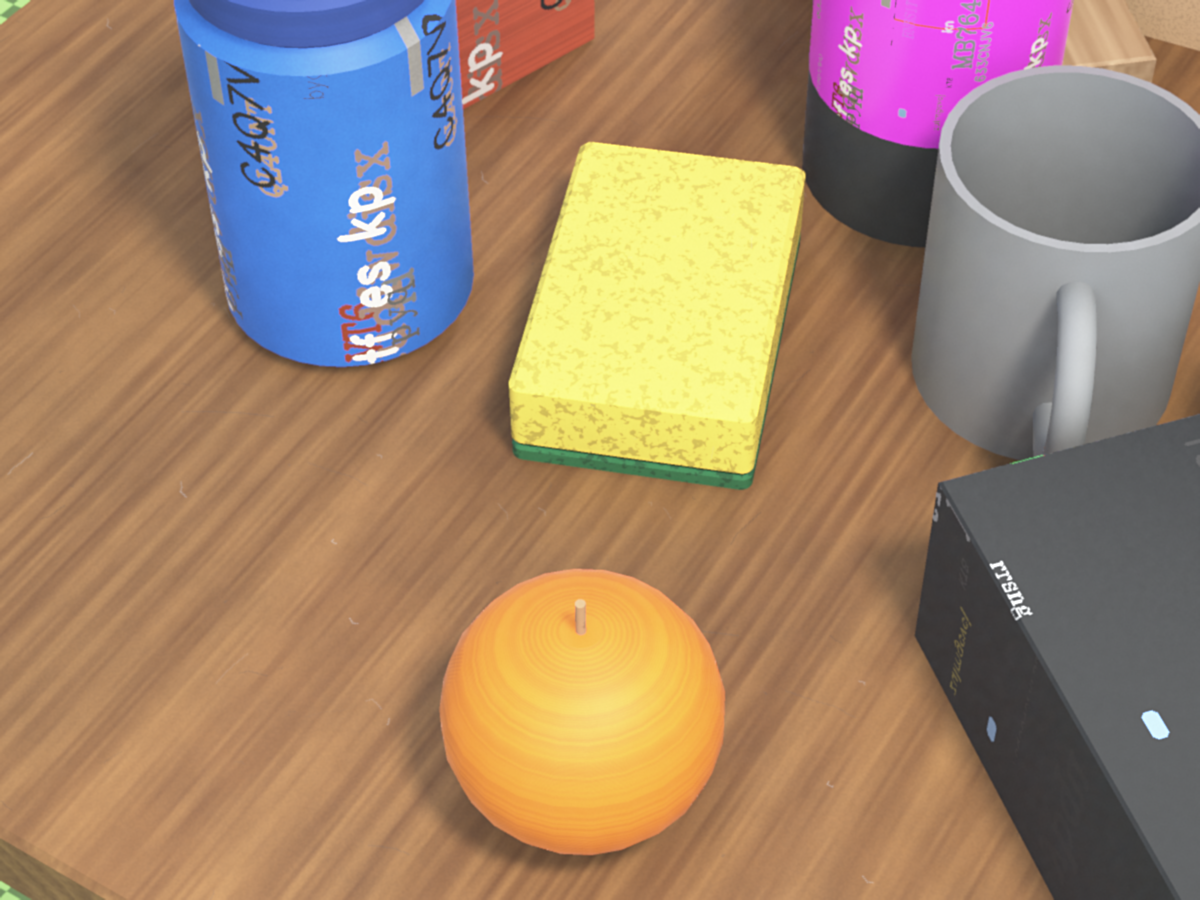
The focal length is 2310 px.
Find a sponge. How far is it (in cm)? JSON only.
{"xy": [659, 316], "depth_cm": 64.8}
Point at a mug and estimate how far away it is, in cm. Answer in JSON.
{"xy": [1049, 291], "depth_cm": 60.3}
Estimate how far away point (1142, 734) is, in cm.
51.2
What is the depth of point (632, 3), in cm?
79.3
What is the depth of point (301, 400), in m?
0.67
